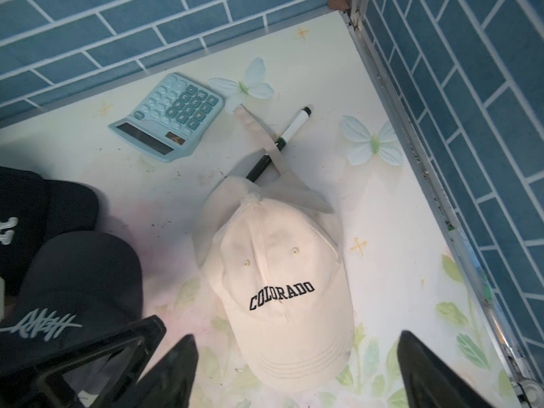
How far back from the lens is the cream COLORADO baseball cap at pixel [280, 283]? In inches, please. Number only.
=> 10
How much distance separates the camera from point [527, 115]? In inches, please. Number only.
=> 9
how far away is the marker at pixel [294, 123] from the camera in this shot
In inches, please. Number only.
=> 15
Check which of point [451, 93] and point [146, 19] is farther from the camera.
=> point [146, 19]
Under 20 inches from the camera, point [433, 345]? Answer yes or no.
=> yes
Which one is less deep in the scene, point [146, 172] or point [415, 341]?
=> point [415, 341]
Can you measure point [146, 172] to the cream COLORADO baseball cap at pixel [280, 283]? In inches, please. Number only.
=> 12
